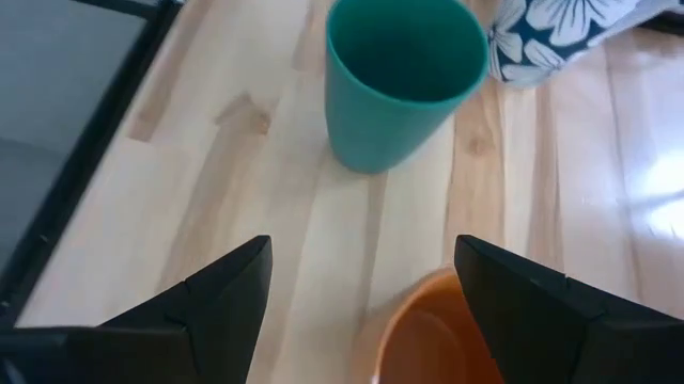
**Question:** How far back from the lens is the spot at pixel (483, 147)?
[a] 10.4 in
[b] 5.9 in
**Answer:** a

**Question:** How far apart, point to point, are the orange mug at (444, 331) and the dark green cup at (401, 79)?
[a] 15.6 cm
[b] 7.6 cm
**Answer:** a

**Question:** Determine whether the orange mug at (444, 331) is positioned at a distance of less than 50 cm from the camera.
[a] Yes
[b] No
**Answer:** a

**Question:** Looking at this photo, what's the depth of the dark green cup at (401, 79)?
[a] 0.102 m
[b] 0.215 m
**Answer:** b

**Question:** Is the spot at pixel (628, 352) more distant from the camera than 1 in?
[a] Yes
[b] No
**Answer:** a

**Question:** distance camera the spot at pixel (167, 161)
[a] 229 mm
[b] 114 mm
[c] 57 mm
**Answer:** a

